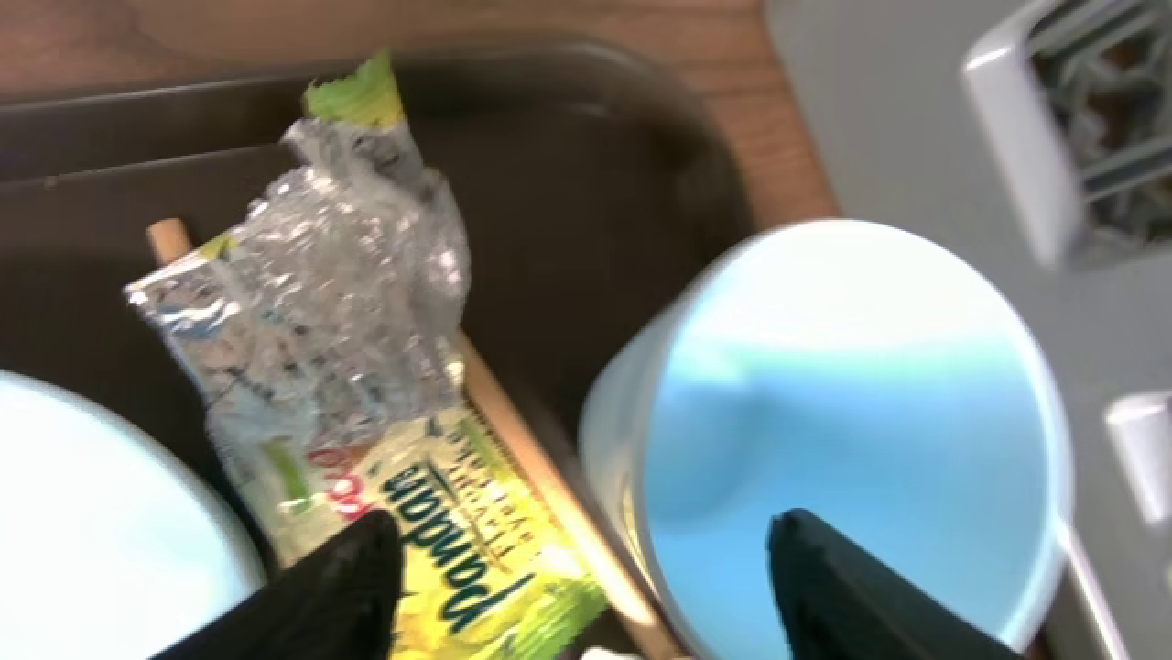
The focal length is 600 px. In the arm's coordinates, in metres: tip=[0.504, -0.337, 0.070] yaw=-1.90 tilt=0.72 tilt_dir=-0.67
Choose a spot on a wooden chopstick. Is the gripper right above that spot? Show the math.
Wooden chopstick: at (531, 479)
Where the gripper would land: (518, 509)
Gap right in the picture ≈ 0.004 m
Gap up in the picture ≈ 0.008 m
Picture right, in the arm's axes = (cos(yaw), sin(yaw)) = (cos(-1.90), sin(-1.90)) = (-0.323, -0.946)
Picture up, in the arm's axes = (-sin(yaw), cos(yaw)) = (0.946, -0.323)
Move = gap right × picture right + gap up × picture up = 0.004 × (-0.323, -0.946) + 0.008 × (0.946, -0.323) = (0.006, -0.006) m
New position = tip + move = (0.504, -0.337) + (0.006, -0.006) = (0.510, -0.343) m
Length of the move = √(0.006² + (-0.006)²) = 0.008 m
Lined up (within 0.02 m)? 0.008 < 0.02, so yes
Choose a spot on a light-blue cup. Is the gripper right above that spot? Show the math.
Light-blue cup: at (843, 440)
Where the gripper would land: (518, 509)
Gap right in the picture ≈ 0.074 m
Gap up in the picture ≈ 0.018 m
Picture right, in the arm's axes = (cos(yaw), sin(yaw)) = (cos(-1.90), sin(-1.90)) = (-0.323, -0.946)
Picture up, in the arm's axes = (-sin(yaw), cos(yaw)) = (0.946, -0.323)
Move = gap right × picture right + gap up × picture up = 0.074 × (-0.323, -0.946) + 0.018 × (0.946, -0.323) = (-0.007, -0.076) m
New position = tip + move = (0.504, -0.337) + (-0.007, -0.076) = (0.497, -0.413) m
Length of the move = √((-0.007)² + (-0.076)²) = 0.076 m
Lined up (within 0.02 m)? 0.076 ≥ 0.02, so no
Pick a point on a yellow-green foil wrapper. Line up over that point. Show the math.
Yellow-green foil wrapper: at (348, 367)
Where the gripper would land: (518, 509)
Gap right in the picture ≈ -0.043 m
Gap up in the picture ≈ 0.033 m
Picture right, in the arm's axes = (cos(yaw), sin(yaw)) = (cos(-1.90), sin(-1.90)) = (-0.323, -0.946)
Picture up, in the arm's axes = (-sin(yaw), cos(yaw)) = (0.946, -0.323)
Move = gap right × picture right + gap up × picture up = -0.043 × (-0.323, -0.946) + 0.033 × (0.946, -0.323) = (0.045, 0.030) m
New position = tip + move = (0.504, -0.337) + (0.045, 0.030) = (0.549, -0.307) m
Length of the move = √(0.045² + 0.030²) = 0.054 m
Lined up before the move (within 0.02 m)? 0.054 ≥ 0.02, so no
